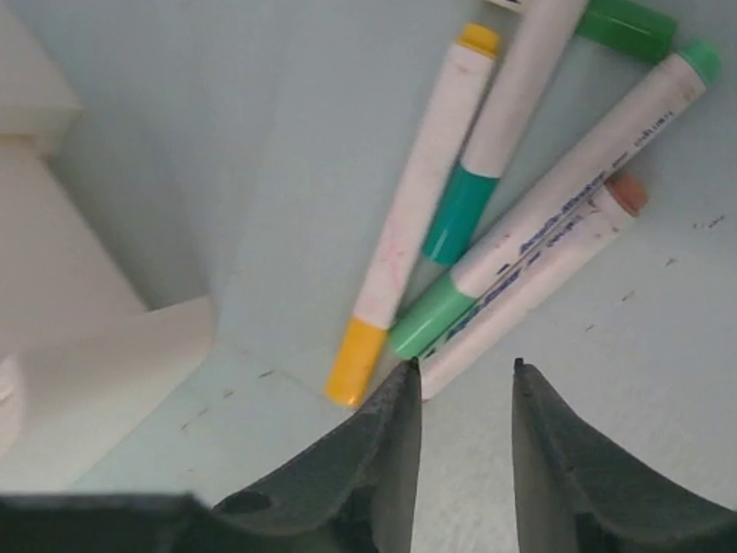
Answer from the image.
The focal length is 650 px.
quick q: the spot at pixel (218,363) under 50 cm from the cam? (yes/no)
yes
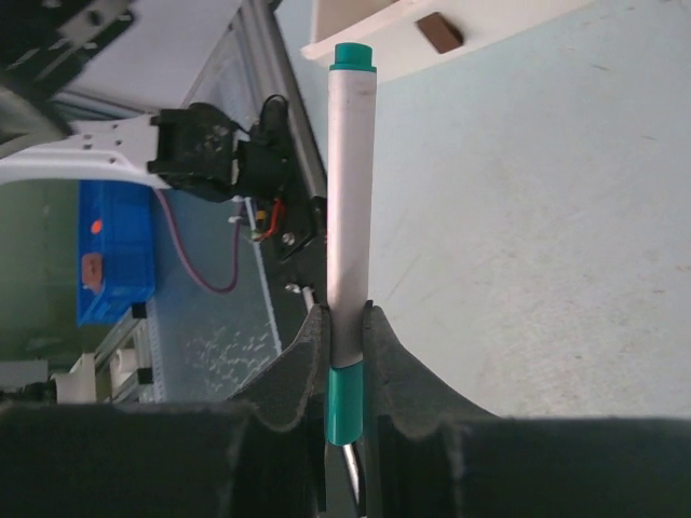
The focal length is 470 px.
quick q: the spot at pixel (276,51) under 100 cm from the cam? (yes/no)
yes
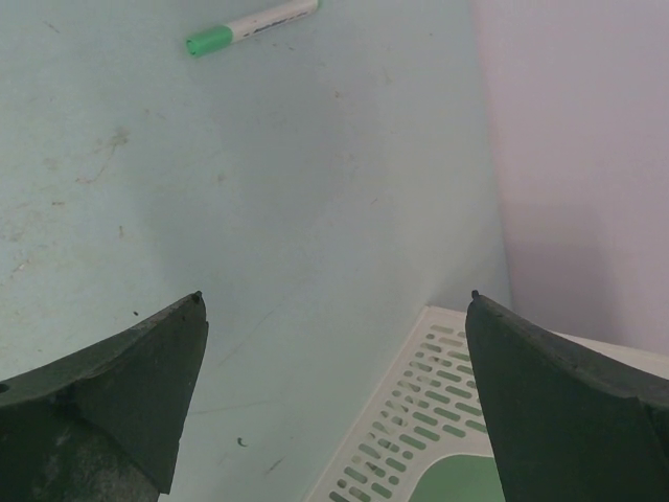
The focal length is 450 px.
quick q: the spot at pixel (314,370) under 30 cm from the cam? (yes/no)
no
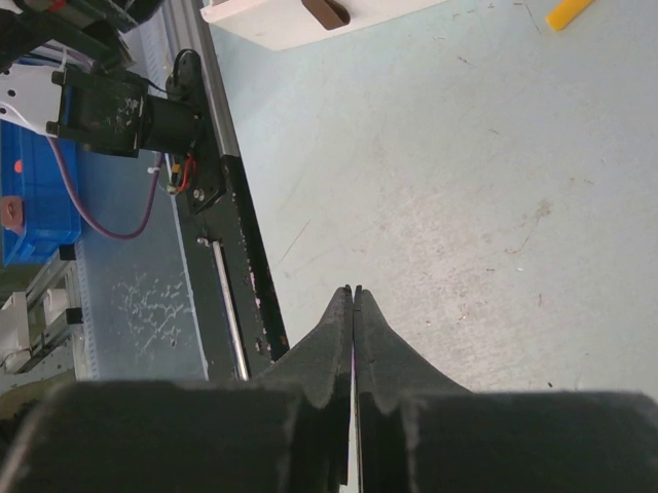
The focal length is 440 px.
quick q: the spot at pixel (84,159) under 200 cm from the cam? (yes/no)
yes
